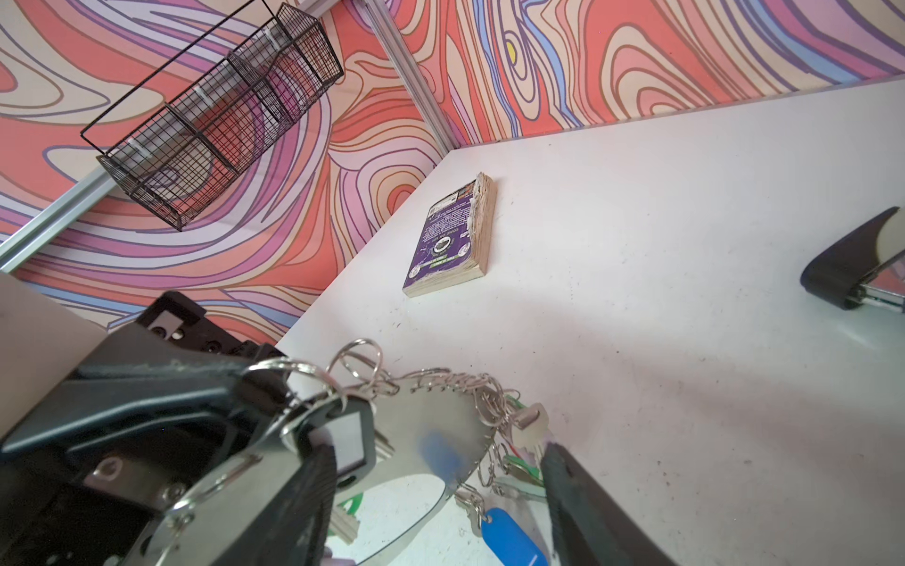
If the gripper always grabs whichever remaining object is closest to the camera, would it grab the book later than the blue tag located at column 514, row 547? yes
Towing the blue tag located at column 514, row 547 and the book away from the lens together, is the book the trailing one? no
